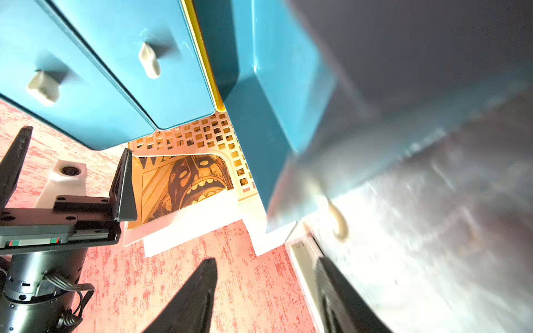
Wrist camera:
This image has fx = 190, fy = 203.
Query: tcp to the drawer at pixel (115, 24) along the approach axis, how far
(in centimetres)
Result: I'd say 9.3 centimetres.
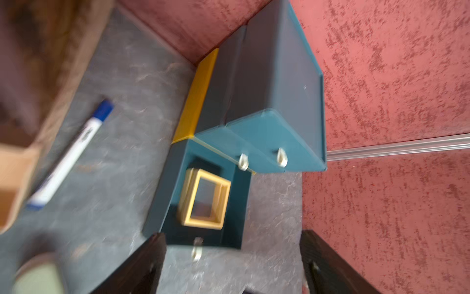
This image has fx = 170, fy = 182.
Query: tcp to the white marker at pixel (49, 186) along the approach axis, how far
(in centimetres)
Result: I'd say 8.9 centimetres.
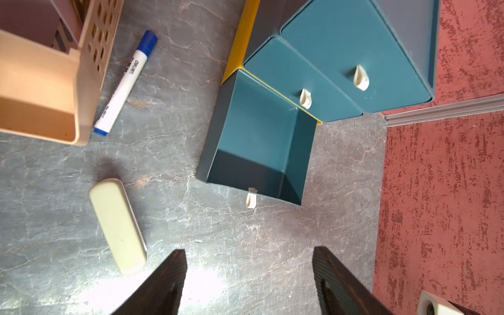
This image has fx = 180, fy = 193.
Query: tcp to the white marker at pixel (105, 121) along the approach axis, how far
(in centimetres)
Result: I'd say 14.6 centimetres.
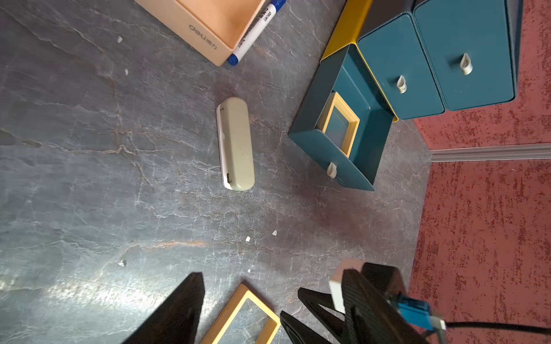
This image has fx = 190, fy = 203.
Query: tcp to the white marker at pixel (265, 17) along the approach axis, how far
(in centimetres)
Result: I'd say 27.8 centimetres.
